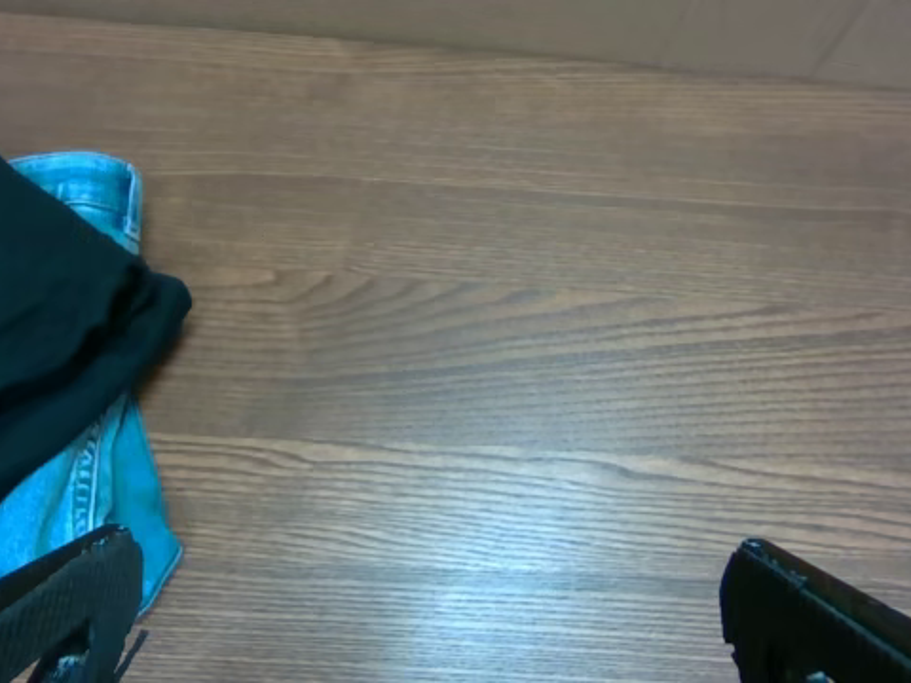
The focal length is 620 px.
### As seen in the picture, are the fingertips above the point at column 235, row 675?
Yes.

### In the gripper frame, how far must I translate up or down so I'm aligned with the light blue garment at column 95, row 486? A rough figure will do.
Down: 14 centimetres.

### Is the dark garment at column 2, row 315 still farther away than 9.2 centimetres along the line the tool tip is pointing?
Yes.

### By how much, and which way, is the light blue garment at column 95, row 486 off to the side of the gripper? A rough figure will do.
Left: 18 centimetres.

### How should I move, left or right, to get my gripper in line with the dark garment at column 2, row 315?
Left.

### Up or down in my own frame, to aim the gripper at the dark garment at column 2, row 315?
Down.

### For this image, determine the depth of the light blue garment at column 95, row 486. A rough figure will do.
32 centimetres.

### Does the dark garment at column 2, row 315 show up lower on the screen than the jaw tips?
No.

